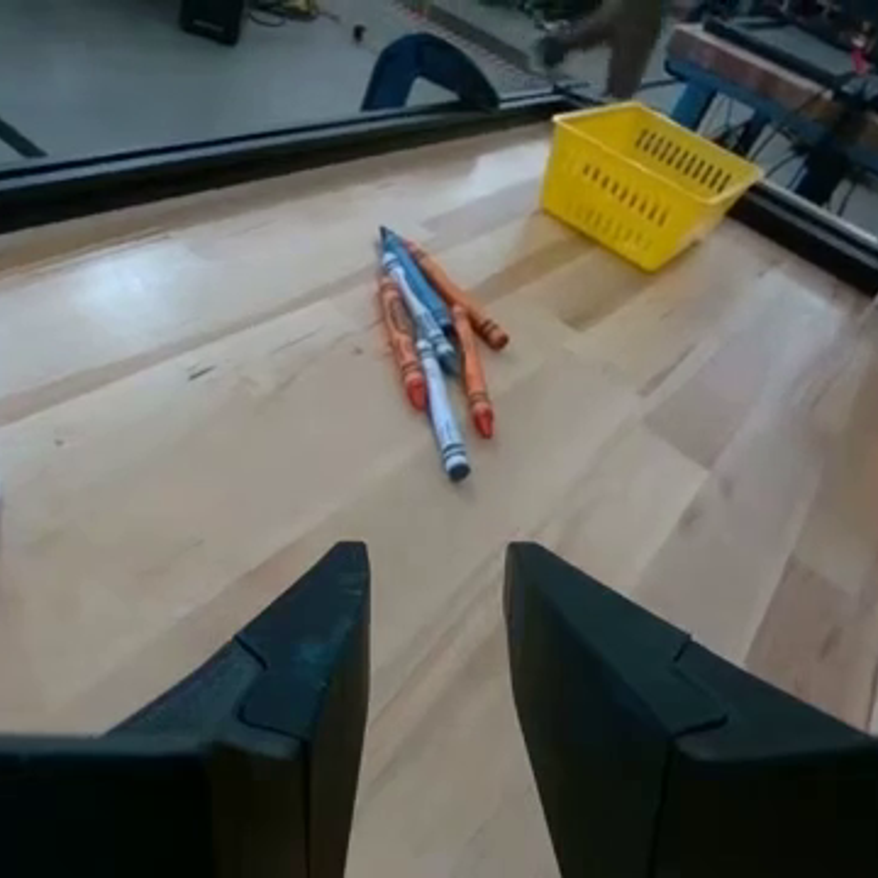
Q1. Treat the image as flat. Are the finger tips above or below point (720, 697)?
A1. above

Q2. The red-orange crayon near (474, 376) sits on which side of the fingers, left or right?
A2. right

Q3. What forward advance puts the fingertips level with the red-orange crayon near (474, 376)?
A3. 23.0 centimetres

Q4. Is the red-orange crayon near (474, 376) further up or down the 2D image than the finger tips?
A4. up

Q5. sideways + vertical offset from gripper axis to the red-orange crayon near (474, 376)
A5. right 3.2 centimetres / down 3.2 centimetres

